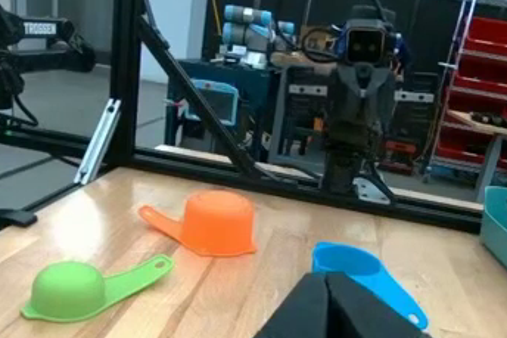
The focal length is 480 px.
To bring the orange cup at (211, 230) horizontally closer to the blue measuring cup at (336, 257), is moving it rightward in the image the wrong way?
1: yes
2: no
2: no
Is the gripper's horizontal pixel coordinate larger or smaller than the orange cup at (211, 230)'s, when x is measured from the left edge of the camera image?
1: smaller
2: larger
2: larger
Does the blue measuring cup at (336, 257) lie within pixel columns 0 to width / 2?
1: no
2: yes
1: no
